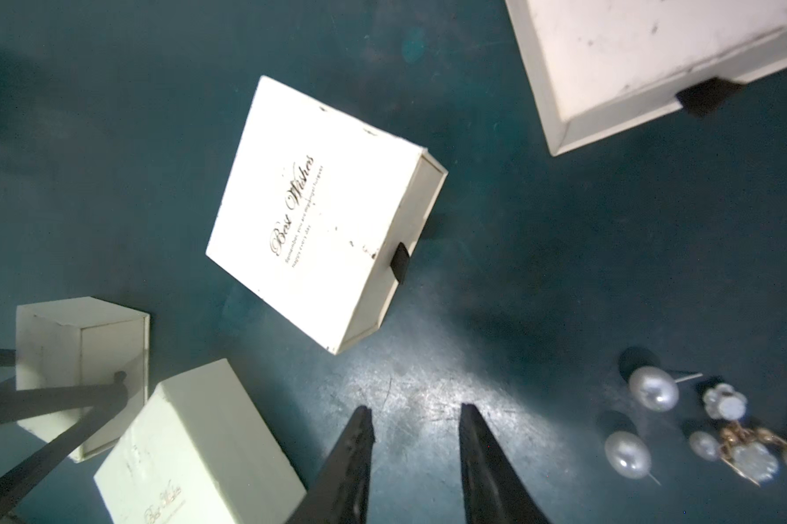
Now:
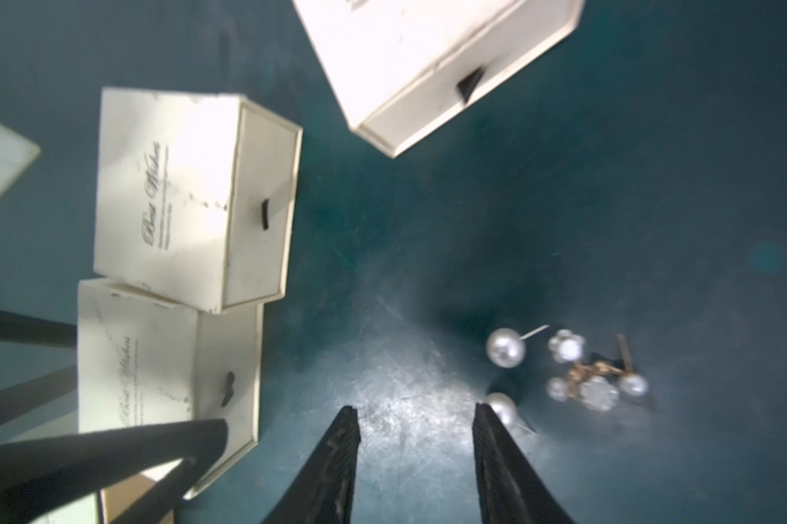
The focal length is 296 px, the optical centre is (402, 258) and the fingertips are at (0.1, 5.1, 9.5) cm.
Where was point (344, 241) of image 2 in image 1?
[472, 235]
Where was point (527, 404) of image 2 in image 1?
[657, 451]
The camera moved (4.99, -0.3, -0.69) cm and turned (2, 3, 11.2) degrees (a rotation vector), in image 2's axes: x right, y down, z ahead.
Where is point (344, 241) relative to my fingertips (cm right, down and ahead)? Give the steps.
Same point in image 1: (472, 235)
Lens distortion: small
With the camera's turn undone = (472, 235) rotated by (-2, -3, -11.2) degrees = (451, 234)
Shift in x = 451 - 344 = 107 px
Pixels from centre = 451 - 402 = 49 px
Depth = (focal length × move right - pixels from centre × move ahead) / shift = (296 × 4.99 - 49 × (-0.69)) / 107 = (1477.04 - (-33.81)) / 107 = 1510.85 / 107 = 14.1 cm
Right of the camera = (x - centre x) × depth / focal length = (344 - 402) × 14.1 / 296 = -2.8 cm
Down from the camera = (y - centre y) × depth / focal length = (241 - 258) × 14.1 / 296 = -0.8 cm
From the fingertips = (right, down, depth) - fingertips = (-2.8, -0.8, 14.1) - (0.1, 5.1, 9.5) = (-2.9, -5.9, 4.6) cm
Between the fingers? no
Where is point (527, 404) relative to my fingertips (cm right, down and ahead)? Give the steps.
Same point in image 1: (657, 451)
Lens distortion: small
With the camera's turn undone = (657, 451) rotated by (-2, -3, -11.2) degrees = (668, 406)
Shift in x = 668 - 527 = 141 px
Pixels from centre = 668 - 402 = 266 px
Depth = (focal length × move right - pixels from centre × move ahead) / shift = (296 × 4.99 - 266 × (-0.69)) / 141 = (1477.04 - (-183.54)) / 141 = 1660.58 / 141 = 11.8 cm
Right of the camera ≈ 5.0 cm
Down from the camera ≈ 5.4 cm
From the fingertips = (right, down, depth) - fingertips = (5.0, 5.4, 11.8) - (0.1, 5.1, 9.5) = (4.9, 0.3, 2.3) cm
Between the fingers? no
